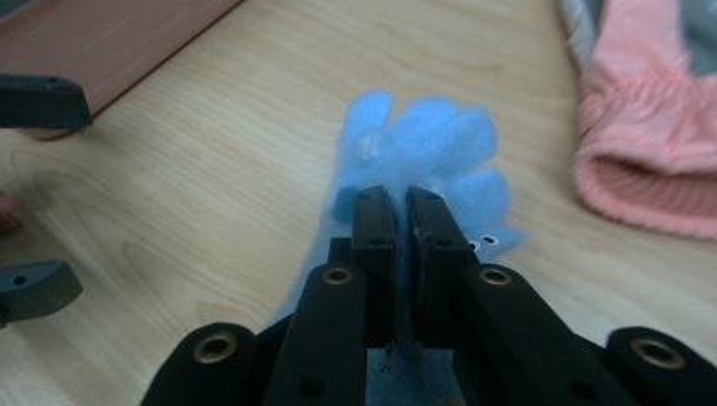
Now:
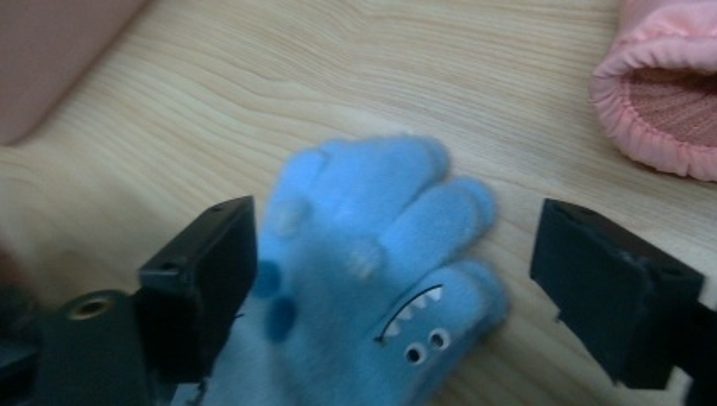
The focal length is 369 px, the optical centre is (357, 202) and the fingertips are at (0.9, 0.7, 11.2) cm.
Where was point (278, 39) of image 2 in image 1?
[328, 88]
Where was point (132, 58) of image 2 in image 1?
[183, 79]
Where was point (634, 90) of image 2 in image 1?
[597, 166]
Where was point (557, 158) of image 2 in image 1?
[543, 202]
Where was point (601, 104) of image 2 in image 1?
[578, 171]
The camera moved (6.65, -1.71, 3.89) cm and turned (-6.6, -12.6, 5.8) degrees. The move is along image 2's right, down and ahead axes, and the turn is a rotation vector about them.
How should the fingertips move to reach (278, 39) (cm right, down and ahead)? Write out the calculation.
Same point in image 1: (328, 88)
Lens distortion: small
Corrected for the turn = (328, 88) rotated by (6.6, 12.6, -5.8) degrees = (396, 38)
Shift in x = 396 - 278 = 118 px
Pixels from centre = 396 - 357 = 39 px
Depth = (focal length * move right - pixels from centre * move ahead) / shift = (369 * 6.65 - 39 * 3.89) / 118 = (2453.85 - 151.71) / 118 = 2302.14 / 118 = 19.5 cm
Right of the camera = (x - centre x) * depth / focal length = (278 - 357) * 19.5 / 369 = -4.2 cm
Down from the camera = (y - centre y) * depth / focal length = (39 - 202) * 19.5 / 369 = -8.6 cm
From the fingertips = (right, down, depth) - fingertips = (-4.2, -8.6, 19.5) - (0.9, 0.7, 11.2) = (-5.1, -9.3, 8.3) cm
If I closed now, would that point be between the fingertips? no
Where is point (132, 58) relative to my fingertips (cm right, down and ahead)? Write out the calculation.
Same point in image 1: (183, 79)
Lens distortion: small
Corrected for the turn = (183, 79) rotated by (6.6, 12.6, -5.8) degrees = (256, 55)
Shift in x = 256 - 132 = 124 px
Pixels from centre = 256 - 357 = -101 px
Depth = (focal length * move right - pixels from centre * move ahead) / shift = (369 * 6.65 - (-101) * 3.89) / 124 = (2453.85 - (-392.89)) / 124 = 2846.74 / 124 = 23.0 cm
Right of the camera ~ -14.2 cm
Down from the camera ~ -9.1 cm
From the fingertips = (right, down, depth) - fingertips = (-14.2, -9.1, 23.0) - (0.9, 0.7, 11.2) = (-15.1, -9.8, 11.8) cm
If I closed now, would that point be between the fingertips? no
